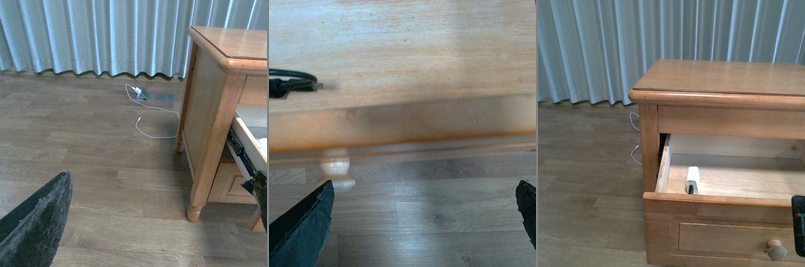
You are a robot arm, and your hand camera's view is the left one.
[request] Which is closer: the spot at pixel column 99, row 54, the spot at pixel column 12, row 157?
[reply] spot at pixel column 12, row 157
[request] Compared with the spot at pixel column 262, row 164, is the spot at pixel column 93, row 80 closer to the camera? Write 1 for yes and 0 for no.
[reply] 0
[request] Tell me the distance from the camera to the spot at pixel column 192, row 120. Give it in cm.
[reply] 74.1
[request] Depth reading at the spot at pixel column 104, row 151? Give it in cm.
[reply] 99.4
